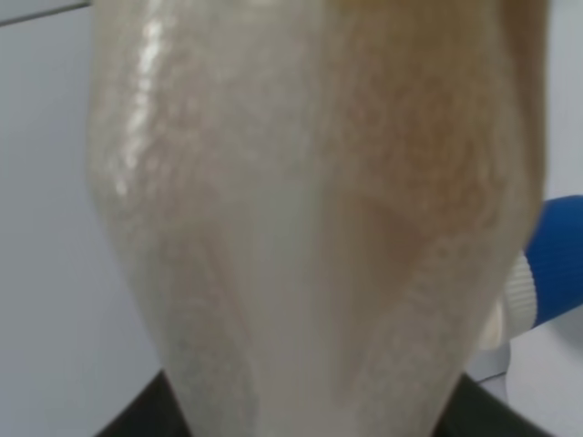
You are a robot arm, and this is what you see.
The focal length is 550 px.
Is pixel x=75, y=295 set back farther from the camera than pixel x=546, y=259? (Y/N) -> Y.
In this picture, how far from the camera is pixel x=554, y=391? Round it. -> 44 cm.
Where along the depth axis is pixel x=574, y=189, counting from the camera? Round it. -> 40 cm.
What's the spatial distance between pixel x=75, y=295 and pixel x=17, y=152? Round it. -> 14 cm.
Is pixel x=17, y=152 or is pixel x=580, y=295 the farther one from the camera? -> Pixel x=17, y=152.
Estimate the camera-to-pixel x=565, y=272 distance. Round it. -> 34 cm.
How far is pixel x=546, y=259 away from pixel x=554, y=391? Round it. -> 16 cm.
